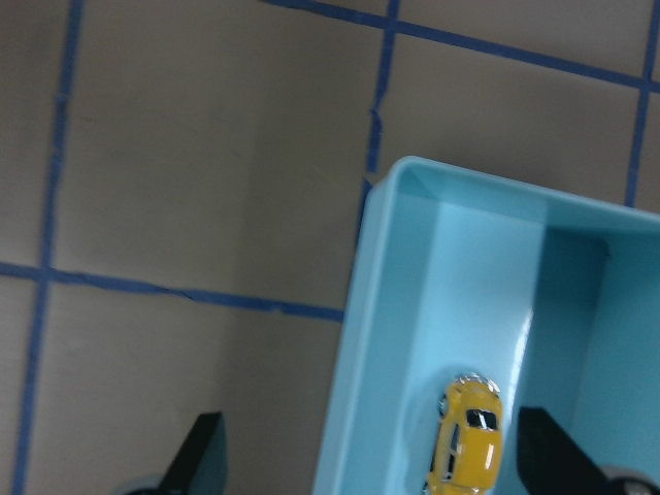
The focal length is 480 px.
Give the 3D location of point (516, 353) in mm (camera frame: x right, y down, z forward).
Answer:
(160, 92, 417)

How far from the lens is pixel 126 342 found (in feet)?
1.225

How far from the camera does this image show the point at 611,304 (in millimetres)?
414

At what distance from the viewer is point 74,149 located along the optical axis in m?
0.360

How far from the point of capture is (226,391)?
386 mm

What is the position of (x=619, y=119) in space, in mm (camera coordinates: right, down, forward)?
(251, -112, 418)

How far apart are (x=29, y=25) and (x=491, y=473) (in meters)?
0.487

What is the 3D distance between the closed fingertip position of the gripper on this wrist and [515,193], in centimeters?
22.1

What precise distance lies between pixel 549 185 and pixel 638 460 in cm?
22.8

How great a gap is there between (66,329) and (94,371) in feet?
0.128

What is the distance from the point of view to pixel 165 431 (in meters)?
0.381

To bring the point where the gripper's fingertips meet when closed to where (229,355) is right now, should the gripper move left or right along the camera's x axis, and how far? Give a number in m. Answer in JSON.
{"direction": "left", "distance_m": 0.094}

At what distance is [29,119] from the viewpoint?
1.162ft

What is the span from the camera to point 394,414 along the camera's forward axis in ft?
1.327

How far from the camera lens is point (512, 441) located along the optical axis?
1.384ft

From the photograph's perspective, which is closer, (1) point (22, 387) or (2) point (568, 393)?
(1) point (22, 387)

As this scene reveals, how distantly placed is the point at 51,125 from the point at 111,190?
64mm

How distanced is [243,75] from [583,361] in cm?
37.9

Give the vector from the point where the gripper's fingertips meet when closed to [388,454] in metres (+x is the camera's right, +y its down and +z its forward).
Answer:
(0.036, 0.117, 0.246)

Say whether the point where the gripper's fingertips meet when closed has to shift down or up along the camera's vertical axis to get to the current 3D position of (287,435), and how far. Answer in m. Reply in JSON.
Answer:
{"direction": "down", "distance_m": 0.097}

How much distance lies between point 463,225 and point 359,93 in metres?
0.139

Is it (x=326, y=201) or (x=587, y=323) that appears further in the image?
(x=587, y=323)

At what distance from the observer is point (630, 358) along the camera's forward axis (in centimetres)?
38.6

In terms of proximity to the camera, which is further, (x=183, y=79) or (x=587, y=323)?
(x=587, y=323)

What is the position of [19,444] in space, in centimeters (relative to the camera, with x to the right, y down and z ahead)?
(-24.1, 15.2, 36.7)
